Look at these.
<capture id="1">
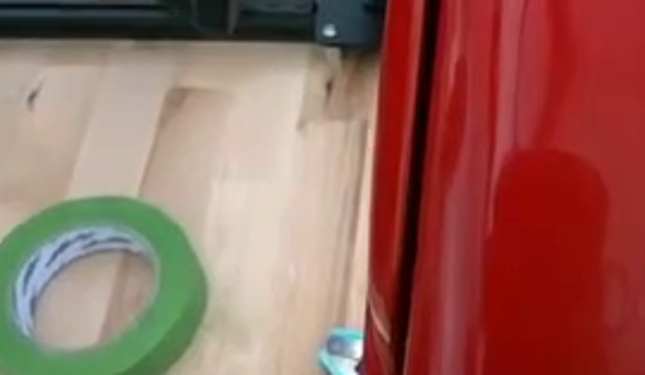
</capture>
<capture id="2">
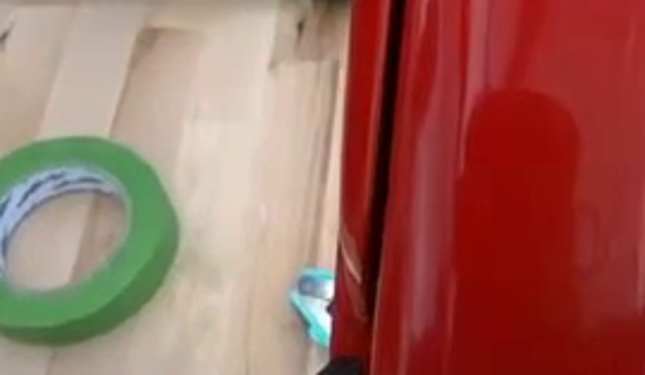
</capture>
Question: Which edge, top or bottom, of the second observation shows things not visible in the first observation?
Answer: Bottom

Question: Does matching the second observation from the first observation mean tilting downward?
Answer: Yes

